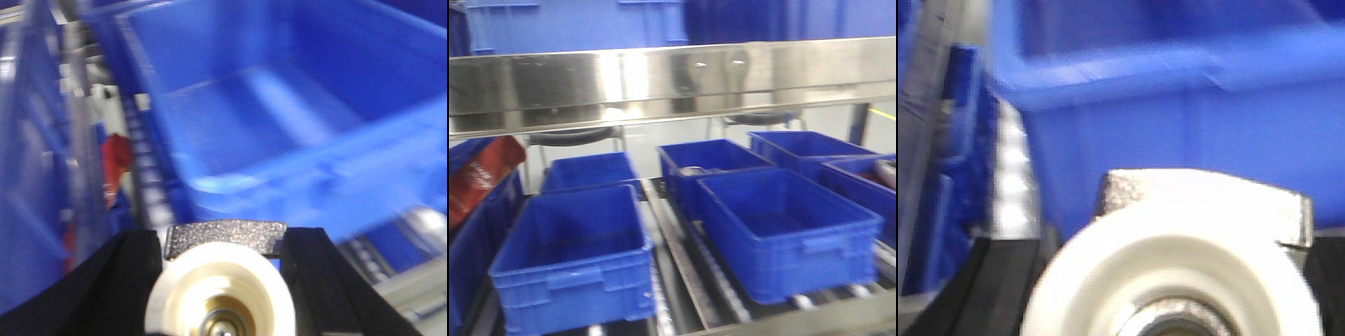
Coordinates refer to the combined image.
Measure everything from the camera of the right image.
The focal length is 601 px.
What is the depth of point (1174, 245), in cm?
9.9
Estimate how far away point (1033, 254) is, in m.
0.104
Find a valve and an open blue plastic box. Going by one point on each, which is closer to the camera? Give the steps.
Valve: pixel (1175, 333), depth ≈ 9.7 cm
Open blue plastic box: pixel (1297, 124), depth ≈ 36.4 cm
Compare the depths: 9.7 < 36.4
Closer: valve
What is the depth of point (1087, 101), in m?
0.332
